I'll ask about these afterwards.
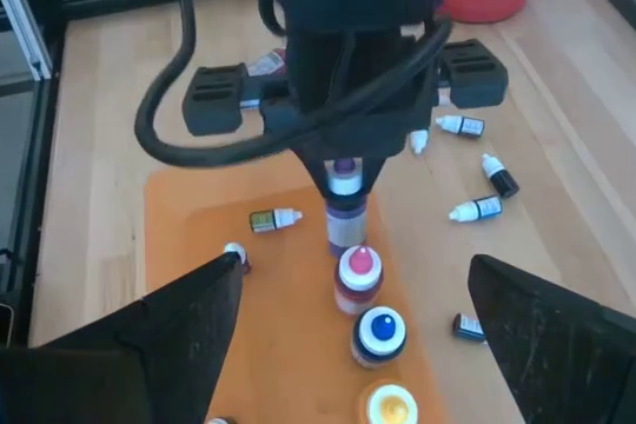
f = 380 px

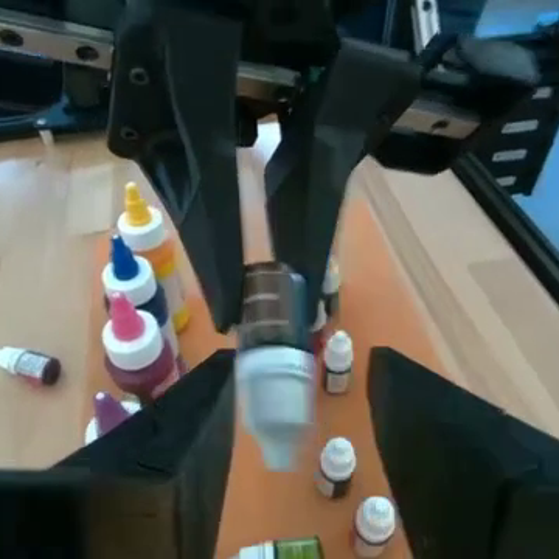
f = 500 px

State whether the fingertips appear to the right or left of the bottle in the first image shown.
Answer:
left
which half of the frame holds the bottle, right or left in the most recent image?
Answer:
left
